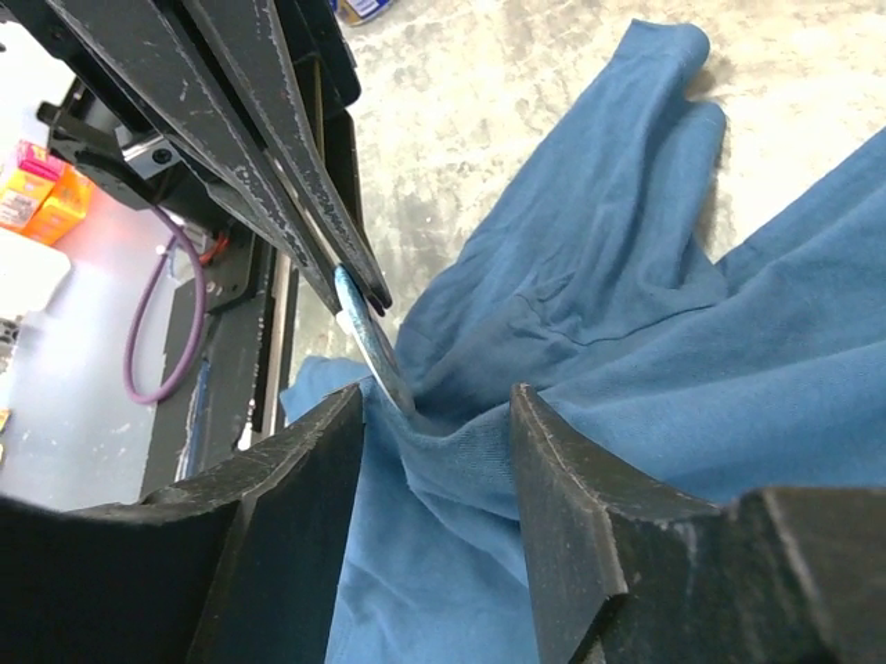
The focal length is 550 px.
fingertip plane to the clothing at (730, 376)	0.021 m
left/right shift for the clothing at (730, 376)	right: 0.096 m
